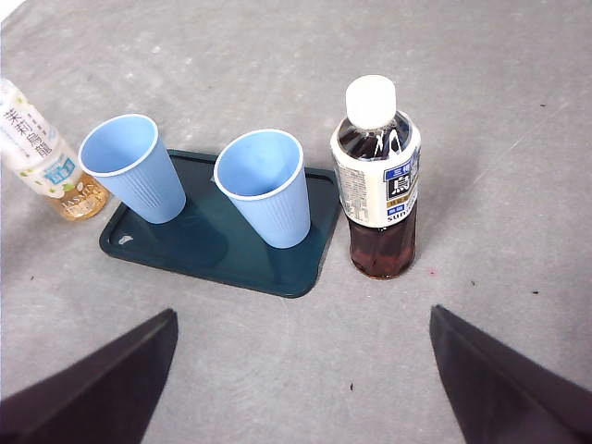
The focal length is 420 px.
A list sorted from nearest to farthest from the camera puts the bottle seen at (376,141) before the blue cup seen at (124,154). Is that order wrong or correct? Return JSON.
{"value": "correct"}
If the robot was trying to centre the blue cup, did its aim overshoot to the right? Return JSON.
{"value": "yes"}
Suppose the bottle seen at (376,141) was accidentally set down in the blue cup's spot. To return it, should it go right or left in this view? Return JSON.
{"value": "right"}
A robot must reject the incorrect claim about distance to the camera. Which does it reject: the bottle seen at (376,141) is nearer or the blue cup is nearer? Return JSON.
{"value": "the blue cup is nearer"}
